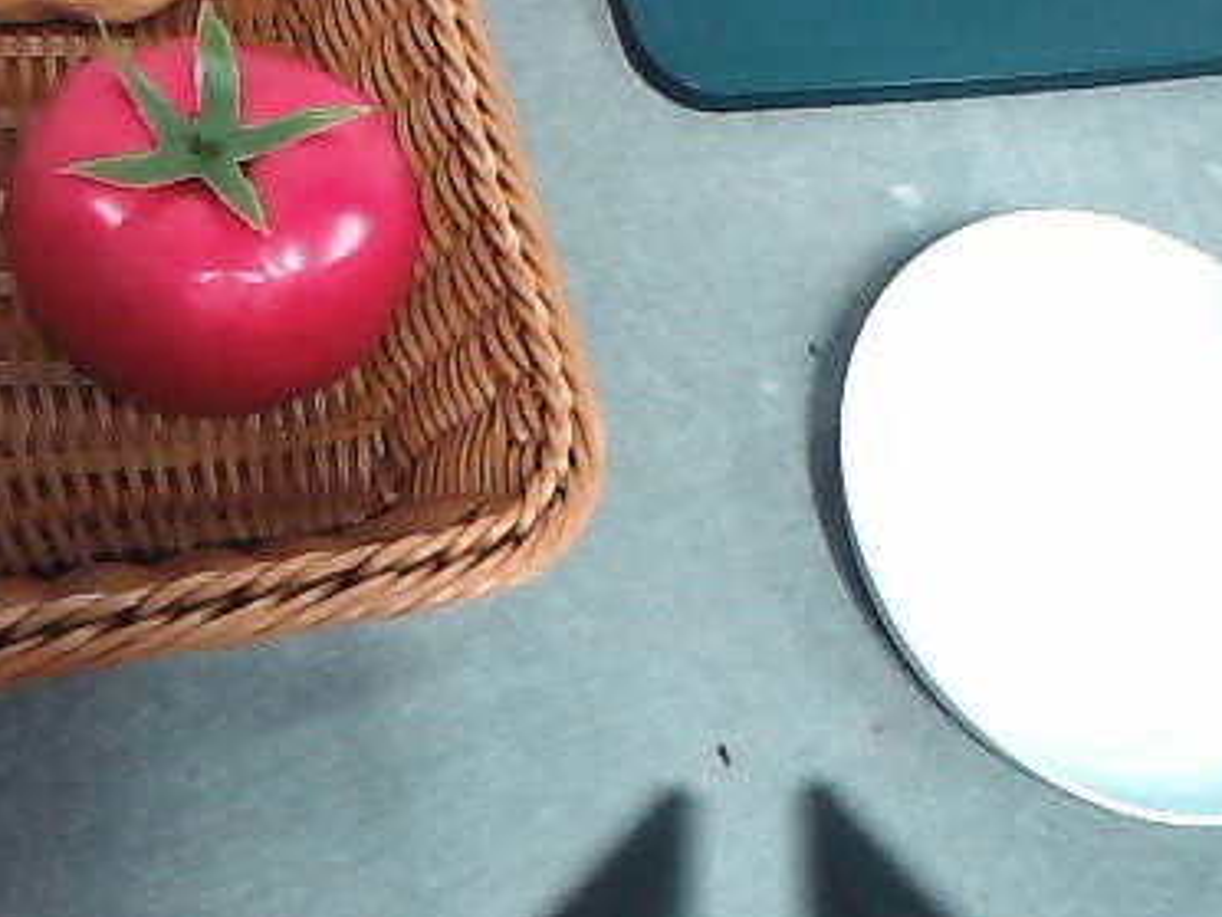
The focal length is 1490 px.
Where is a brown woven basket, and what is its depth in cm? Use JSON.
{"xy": [484, 386], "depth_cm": 33.6}
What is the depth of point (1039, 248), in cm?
46.1
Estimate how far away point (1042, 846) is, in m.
0.393
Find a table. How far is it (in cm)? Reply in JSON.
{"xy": [661, 635], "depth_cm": 37.7}
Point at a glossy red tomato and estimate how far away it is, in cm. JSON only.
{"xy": [215, 244], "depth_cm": 29.1}
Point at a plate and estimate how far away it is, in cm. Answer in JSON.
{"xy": [1125, 511], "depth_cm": 44.2}
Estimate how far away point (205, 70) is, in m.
0.302
